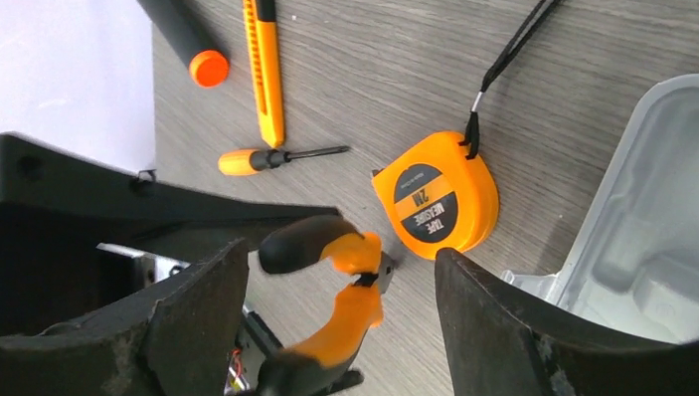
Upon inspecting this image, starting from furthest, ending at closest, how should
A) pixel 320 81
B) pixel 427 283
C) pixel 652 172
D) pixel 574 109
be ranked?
pixel 320 81 > pixel 427 283 > pixel 574 109 > pixel 652 172

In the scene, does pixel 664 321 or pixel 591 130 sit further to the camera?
pixel 591 130

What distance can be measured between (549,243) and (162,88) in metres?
0.48

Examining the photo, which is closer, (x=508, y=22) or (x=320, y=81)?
(x=508, y=22)

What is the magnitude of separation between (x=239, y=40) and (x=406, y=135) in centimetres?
19.7

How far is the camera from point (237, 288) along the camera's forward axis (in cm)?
13.7

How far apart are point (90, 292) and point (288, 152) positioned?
0.21 meters

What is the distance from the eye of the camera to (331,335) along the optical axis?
0.16m

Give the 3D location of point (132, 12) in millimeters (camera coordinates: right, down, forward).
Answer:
(-279, -239, 553)

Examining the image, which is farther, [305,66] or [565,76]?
[305,66]

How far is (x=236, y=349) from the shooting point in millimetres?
465

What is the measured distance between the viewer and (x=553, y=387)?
0.213 ft

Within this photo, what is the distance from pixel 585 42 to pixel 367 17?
0.12 m

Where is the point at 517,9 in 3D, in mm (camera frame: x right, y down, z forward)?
(72, -80, 183)

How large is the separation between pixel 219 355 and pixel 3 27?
0.56m

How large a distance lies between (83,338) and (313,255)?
0.07 m

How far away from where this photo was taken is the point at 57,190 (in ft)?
0.40

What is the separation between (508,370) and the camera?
83mm

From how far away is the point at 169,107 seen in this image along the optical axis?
1.699ft

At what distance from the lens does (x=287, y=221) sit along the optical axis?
168mm

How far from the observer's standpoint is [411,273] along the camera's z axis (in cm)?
26.2

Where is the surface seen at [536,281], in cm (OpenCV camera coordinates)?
(7.3, 3.3, 16.7)

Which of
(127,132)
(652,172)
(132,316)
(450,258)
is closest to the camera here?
(132,316)
